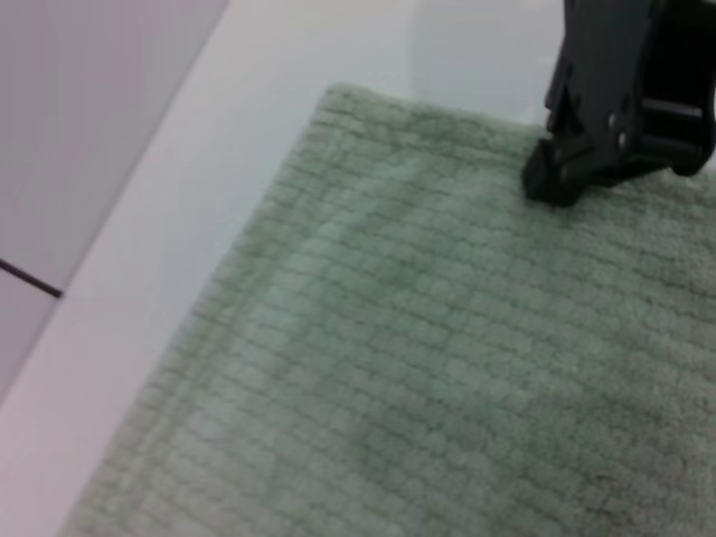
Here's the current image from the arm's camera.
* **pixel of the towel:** [392, 369]
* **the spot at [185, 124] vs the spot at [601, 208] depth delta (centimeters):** 11.4
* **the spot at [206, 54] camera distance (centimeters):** 39.4
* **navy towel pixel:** Not visible
